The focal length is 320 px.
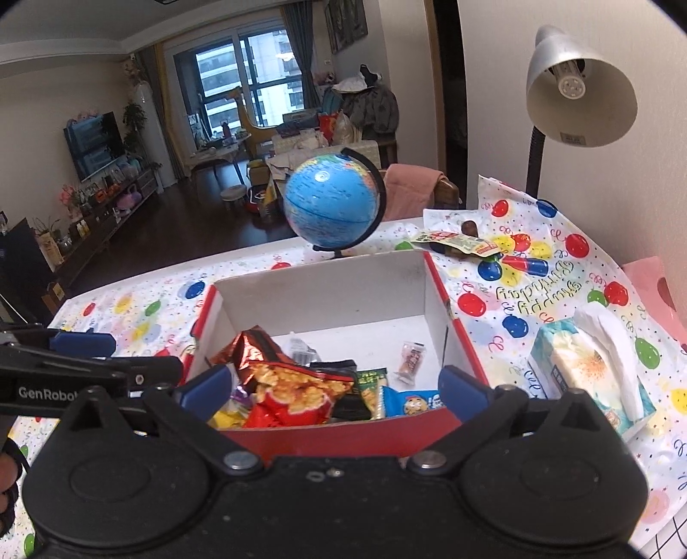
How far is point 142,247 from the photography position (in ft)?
8.510

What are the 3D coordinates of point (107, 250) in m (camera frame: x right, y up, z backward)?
(-2.398, 0.443, -2.689)

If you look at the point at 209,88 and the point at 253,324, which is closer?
the point at 253,324

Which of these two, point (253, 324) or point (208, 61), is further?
point (208, 61)

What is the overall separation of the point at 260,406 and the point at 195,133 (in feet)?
16.838

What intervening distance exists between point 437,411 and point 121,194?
4.068 metres

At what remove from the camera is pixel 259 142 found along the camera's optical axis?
4.152m

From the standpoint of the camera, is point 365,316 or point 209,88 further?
point 209,88

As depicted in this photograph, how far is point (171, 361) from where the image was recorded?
16.3 cm

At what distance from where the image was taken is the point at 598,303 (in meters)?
0.262

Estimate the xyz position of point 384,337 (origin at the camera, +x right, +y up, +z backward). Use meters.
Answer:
(0.062, -0.059, -0.419)

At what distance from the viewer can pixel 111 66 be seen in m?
2.751

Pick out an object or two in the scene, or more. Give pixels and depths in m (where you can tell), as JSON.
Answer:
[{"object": "desk lamp", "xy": [579, 90]}, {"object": "green pack", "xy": [371, 387], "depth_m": 0.348}, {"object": "blue globe", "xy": [332, 204], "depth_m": 0.400}, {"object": "red chip bag", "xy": [292, 395], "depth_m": 0.257}, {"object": "tissue pack", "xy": [592, 369], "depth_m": 0.232}, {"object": "red-and-white cardboard box", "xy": [326, 283], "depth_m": 0.402}]

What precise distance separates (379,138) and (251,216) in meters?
1.309

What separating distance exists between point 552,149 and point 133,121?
4.722 metres

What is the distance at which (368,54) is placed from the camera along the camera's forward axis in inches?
74.88

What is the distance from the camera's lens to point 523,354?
35.1 cm

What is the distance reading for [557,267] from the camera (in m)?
0.418
